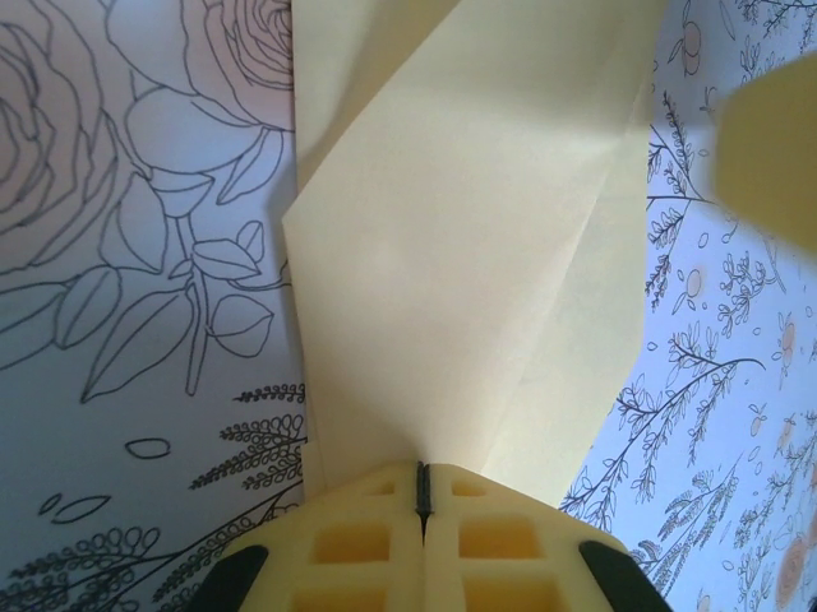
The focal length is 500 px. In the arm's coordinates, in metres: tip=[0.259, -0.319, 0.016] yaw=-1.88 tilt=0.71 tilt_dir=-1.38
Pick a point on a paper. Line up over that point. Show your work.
Paper: at (435, 230)
Where the gripper would land: (413, 482)
Gap right in the image: about -0.001 m
Gap up in the image: about 0.048 m
Image right, in the arm's axes = (cos(yaw), sin(yaw)) = (cos(-1.88), sin(-1.88)) = (-0.304, -0.953)
Image up, in the arm's axes = (-sin(yaw), cos(yaw)) = (0.953, -0.304)
Move = gap right * image right + gap up * image up = -0.001 * (-0.304, -0.953) + 0.048 * (0.953, -0.304) = (0.046, -0.014) m
New position = tip + move = (0.259, -0.319) + (0.046, -0.014) = (0.305, -0.333) m
Length of the move = sqrt(0.046^2 + (-0.014)^2) = 0.048 m
Lined up to begin with (within 0.02 m)? 0.048 >= 0.02, so no
